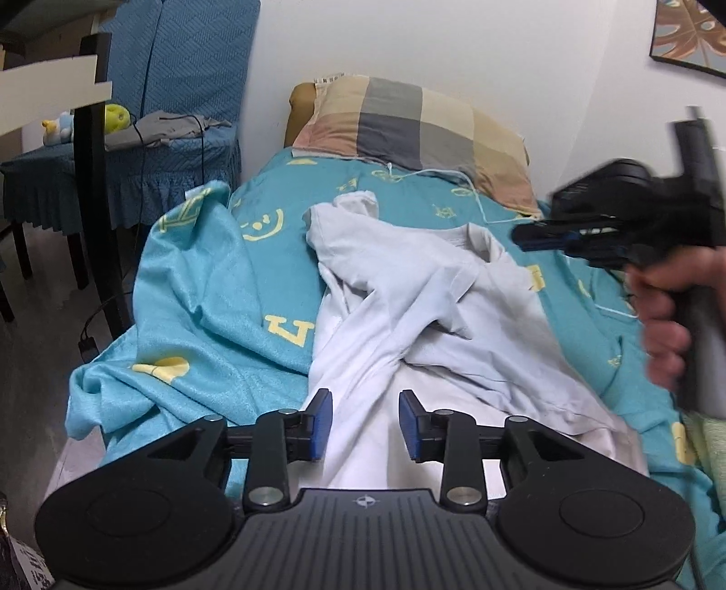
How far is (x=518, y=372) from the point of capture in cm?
24.3

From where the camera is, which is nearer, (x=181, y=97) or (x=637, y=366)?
(x=637, y=366)

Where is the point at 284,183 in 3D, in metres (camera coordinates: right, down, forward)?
(-0.143, -0.236, 0.552)

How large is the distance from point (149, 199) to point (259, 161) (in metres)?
0.513

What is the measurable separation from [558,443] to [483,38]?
135.7 cm

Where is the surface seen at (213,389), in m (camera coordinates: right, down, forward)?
(-0.096, 0.045, 0.196)

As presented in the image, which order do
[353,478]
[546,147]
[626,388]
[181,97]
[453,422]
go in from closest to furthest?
1. [453,422]
2. [353,478]
3. [626,388]
4. [181,97]
5. [546,147]

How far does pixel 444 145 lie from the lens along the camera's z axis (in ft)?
2.781

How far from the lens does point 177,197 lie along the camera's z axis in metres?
0.743

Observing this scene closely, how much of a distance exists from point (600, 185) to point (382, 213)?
0.398 meters

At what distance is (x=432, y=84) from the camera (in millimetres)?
968

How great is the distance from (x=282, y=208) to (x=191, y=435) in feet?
1.384

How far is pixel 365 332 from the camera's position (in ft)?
0.747

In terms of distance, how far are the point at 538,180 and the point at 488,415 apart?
1.359 meters

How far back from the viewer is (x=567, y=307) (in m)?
0.441

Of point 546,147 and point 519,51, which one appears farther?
point 546,147

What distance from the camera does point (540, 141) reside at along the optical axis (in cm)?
111.6

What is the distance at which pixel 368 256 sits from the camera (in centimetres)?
31.5

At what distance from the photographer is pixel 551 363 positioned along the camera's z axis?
0.266 metres

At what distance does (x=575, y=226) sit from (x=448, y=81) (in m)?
1.100

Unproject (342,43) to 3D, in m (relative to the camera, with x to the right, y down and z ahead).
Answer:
(-0.080, -0.923, 0.864)

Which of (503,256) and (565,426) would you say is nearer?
(565,426)

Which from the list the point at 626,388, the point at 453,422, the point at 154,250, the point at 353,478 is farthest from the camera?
the point at 626,388
